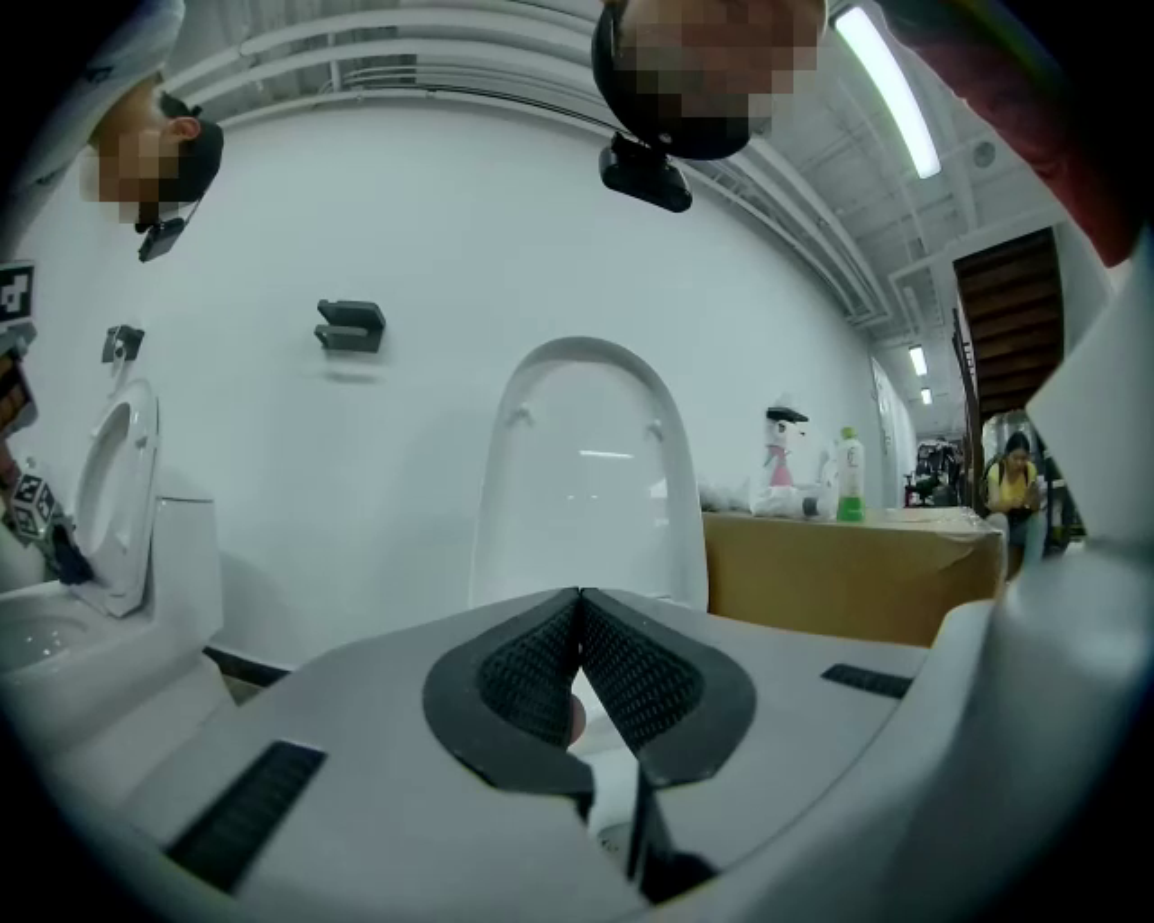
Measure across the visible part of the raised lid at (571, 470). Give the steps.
Physical size ≈ 38.4 cm
Edge pixels: (485, 469), (693, 473)
Apparent size = √((693 - 485)² + (473 - 469)²) = 208 px
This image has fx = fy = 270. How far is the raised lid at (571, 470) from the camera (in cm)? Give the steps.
Distance = focal length · physical size / apparent size = 270 · 38.4 / 208 = 49.8 cm
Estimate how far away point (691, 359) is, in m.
1.065
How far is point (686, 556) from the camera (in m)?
0.470
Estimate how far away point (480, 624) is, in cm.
7.4
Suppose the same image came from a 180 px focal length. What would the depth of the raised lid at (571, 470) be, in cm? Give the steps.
Distance = focal length · physical size / apparent size = 180 · 38.4 / 208 = 33.2 cm
